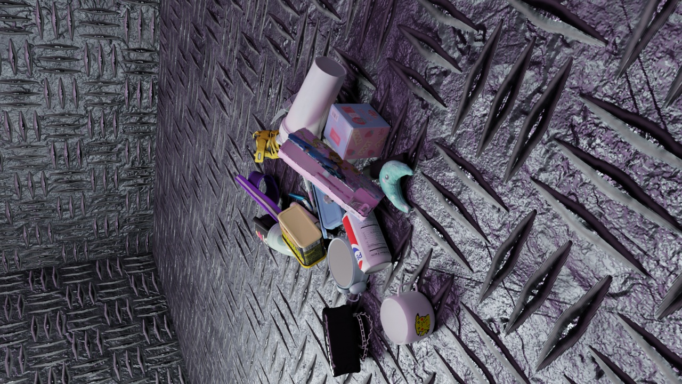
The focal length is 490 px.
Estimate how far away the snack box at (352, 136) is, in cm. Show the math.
Opposite edges: (323, 131), (389, 131)
Real span parallel to the image plane ≈ 13.5 cm
Apparent span = 389 − 323 = 66 px
Distance from the camera = focal length × real span ÷ apparent span = 490 × 13.5 ÷ 66 = 100.2 cm
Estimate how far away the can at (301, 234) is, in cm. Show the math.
Opposite edges: (285, 209), (322, 260)
Real span parallel to the image plane ≈ 16.0 cm
Apparent span = √((322 − 285)² + (260 − 209)²) = 63 px
Distance from the camera = focal length × real span ÷ apparent span = 490 × 16.0 ÷ 63 = 124.4 cm
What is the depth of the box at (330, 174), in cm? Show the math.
Opposite edges: (287, 138), (374, 209)
Real span parallel to the image plane ≈ 22.7 cm
Apparent span = √((374 − 287)² + (209 − 138)²) = 112 px
Distance from the camera = focal length × real span ÷ apparent span = 490 × 22.7 ÷ 112 = 99.3 cm
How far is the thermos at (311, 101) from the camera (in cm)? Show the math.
Opposite edges: (325, 56), (281, 145)
Real span parallel to the image plane ≈ 21.5 cm
Apparent span = √((325 − 281)² + (145 − 56)²) = 99 px
Distance from the camera = focal length × real span ÷ apparent span = 490 × 21.5 ÷ 99 = 106.4 cm
